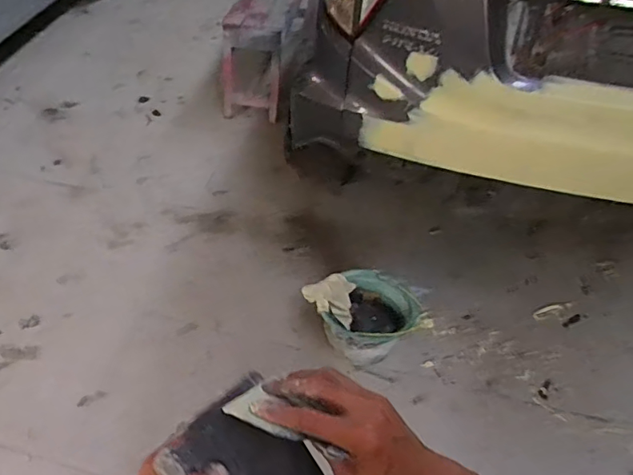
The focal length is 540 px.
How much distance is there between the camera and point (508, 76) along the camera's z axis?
1.338 m

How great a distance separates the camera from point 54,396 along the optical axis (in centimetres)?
155.5

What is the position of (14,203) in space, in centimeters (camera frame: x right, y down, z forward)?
(-127.2, -14.3, 214.3)

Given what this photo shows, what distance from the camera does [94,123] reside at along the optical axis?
101.26 inches

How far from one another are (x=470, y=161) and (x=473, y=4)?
0.494 metres

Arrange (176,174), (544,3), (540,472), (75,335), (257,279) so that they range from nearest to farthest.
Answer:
(544,3), (540,472), (75,335), (257,279), (176,174)

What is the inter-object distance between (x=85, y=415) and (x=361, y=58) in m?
1.258

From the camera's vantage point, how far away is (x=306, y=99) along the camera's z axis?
5.299 feet

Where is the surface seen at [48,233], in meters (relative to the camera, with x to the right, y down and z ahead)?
(-1.034, -0.016, 1.967)

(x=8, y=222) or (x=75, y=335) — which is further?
(x=8, y=222)

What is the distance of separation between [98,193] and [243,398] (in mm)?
1986

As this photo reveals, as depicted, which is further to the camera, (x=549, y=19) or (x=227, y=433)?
(x=549, y=19)

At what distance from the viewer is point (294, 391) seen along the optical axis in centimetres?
41.6

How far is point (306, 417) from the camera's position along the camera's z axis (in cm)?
39.0

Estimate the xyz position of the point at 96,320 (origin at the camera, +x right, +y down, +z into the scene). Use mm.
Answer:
(-747, 282, 1727)

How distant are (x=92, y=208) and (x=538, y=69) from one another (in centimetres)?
165.0

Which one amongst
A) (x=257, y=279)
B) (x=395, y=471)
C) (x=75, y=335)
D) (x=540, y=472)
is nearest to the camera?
(x=395, y=471)

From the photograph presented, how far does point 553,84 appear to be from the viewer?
1347 millimetres

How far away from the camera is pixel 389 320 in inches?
71.91

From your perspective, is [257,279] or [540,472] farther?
[257,279]

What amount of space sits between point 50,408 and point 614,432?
165.6 cm

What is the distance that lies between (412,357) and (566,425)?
0.460 meters

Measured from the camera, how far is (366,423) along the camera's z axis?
1.280 ft
